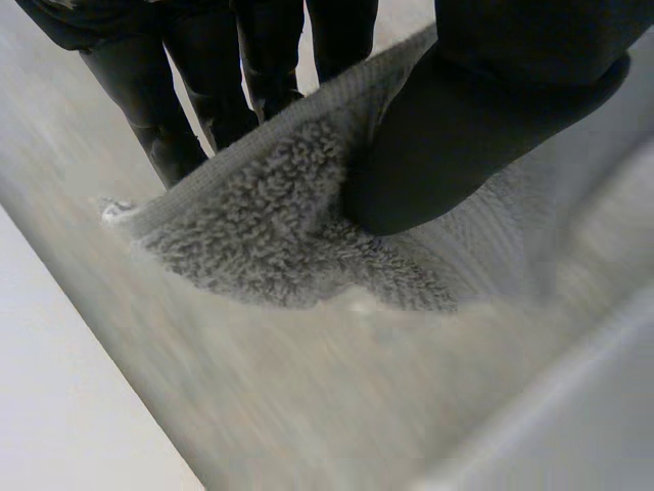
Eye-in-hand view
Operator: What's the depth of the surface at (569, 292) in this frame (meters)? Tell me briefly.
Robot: Around 0.545 meters.
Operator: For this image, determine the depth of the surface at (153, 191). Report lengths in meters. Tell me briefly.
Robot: Close to 0.585 meters.
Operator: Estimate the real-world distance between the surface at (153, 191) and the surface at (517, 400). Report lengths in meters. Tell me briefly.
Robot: I get 0.583 meters.
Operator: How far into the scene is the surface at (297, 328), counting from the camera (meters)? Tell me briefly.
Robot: 0.550 meters from the camera.
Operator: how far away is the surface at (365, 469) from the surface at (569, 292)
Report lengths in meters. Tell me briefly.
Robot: Just about 0.364 meters.
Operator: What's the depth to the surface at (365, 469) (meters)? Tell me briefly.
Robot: Approximately 0.523 meters.
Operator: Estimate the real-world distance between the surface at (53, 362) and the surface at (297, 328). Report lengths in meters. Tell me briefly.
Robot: Approximately 0.315 meters.
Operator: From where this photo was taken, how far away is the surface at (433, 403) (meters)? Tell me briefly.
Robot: Close to 0.532 meters.
